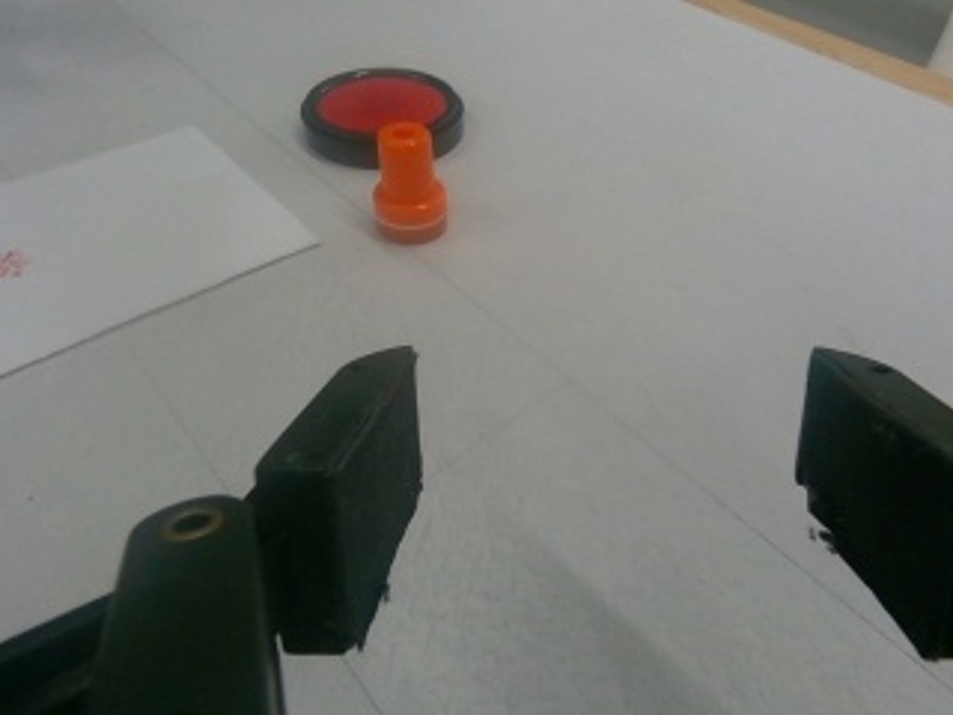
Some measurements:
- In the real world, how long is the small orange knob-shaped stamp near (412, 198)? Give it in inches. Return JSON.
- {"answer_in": 1.6}
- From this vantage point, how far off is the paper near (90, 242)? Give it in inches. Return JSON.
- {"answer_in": 8.8}
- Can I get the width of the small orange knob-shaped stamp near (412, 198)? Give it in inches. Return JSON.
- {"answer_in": 0.8}
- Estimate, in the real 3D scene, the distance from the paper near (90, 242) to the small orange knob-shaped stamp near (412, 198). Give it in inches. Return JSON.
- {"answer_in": 4.5}
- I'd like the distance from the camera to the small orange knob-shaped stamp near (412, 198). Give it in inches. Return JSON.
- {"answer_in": 8.8}
